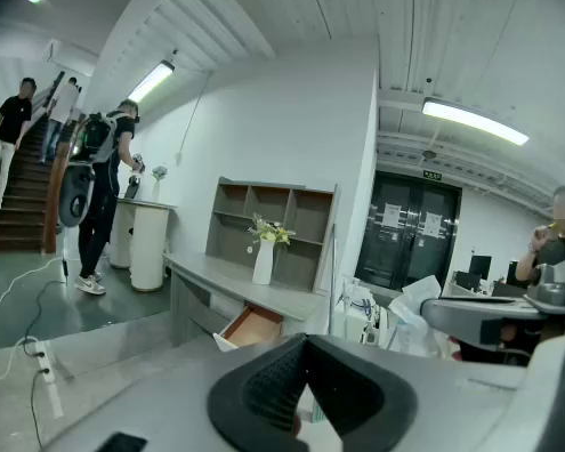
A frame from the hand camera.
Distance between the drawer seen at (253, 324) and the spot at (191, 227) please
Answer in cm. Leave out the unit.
124.2
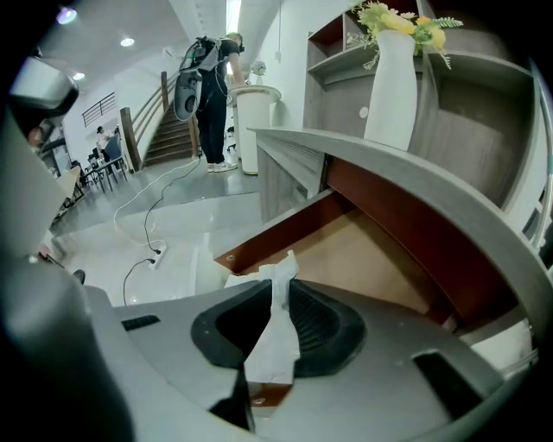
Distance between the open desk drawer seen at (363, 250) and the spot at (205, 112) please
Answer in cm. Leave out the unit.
145.3
